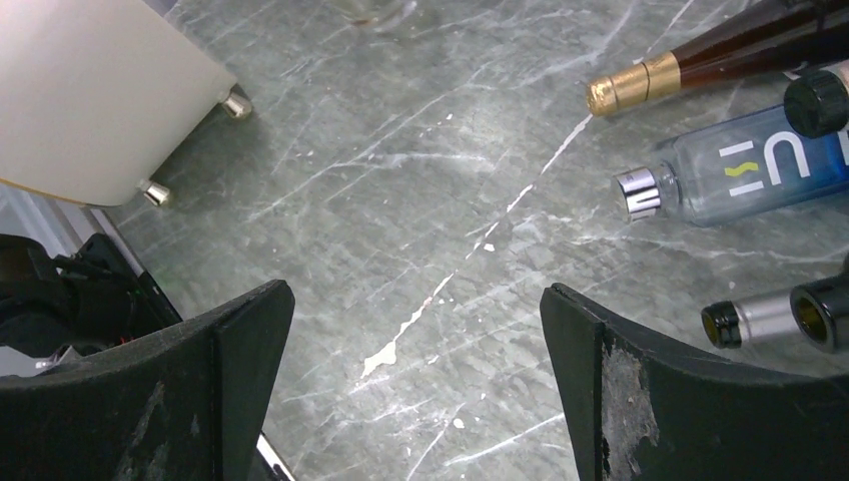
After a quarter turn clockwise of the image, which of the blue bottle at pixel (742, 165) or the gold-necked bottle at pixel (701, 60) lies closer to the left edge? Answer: the blue bottle
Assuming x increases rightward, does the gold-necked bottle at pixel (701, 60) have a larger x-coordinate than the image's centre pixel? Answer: yes
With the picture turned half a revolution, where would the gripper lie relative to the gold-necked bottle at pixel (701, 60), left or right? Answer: right
